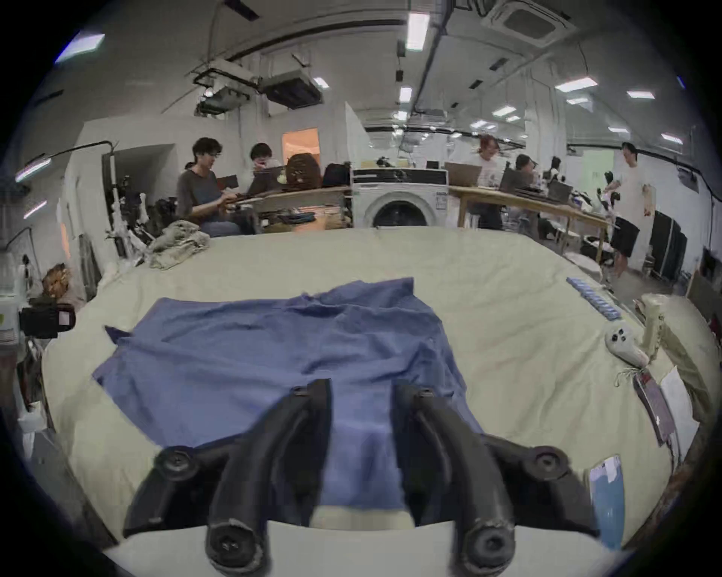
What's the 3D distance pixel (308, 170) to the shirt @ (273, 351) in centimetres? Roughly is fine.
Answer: 129
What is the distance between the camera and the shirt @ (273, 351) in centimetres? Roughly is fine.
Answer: 27
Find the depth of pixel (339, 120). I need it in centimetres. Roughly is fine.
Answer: 470
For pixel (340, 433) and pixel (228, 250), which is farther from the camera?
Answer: pixel (228, 250)
